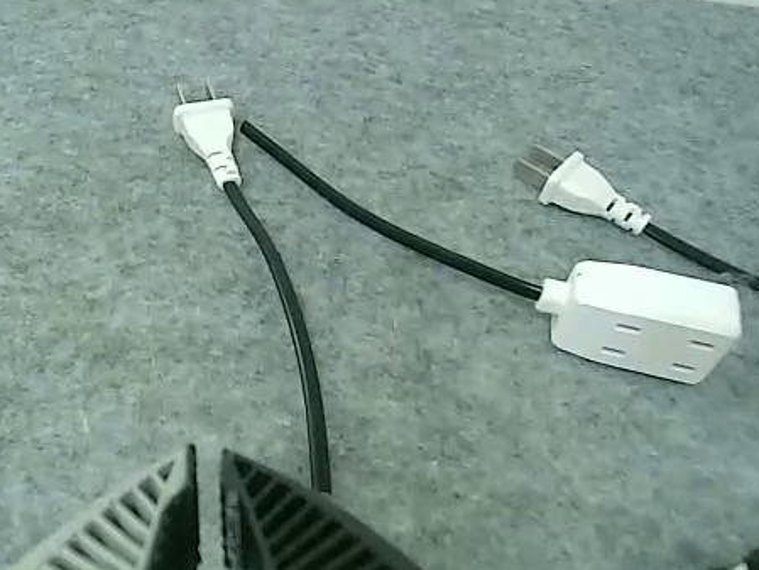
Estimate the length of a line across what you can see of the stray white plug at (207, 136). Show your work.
Real span ≈ 1.9 cm
Edge pixels: (185, 139), (234, 133)
Apparent span = √((234 - 185)² + (139 - 133)²) = 49 px
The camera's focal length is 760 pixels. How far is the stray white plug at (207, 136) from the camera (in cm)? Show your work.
Depth = focal length · real span / apparent span = 760 · 1.9 / 49 = 29.5 cm
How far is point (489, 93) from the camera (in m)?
0.346
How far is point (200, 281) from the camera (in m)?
0.264
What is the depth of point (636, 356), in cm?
24.5
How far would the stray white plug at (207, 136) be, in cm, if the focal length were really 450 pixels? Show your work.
Depth = focal length · real span / apparent span = 450 · 1.9 / 49 = 17.4 cm
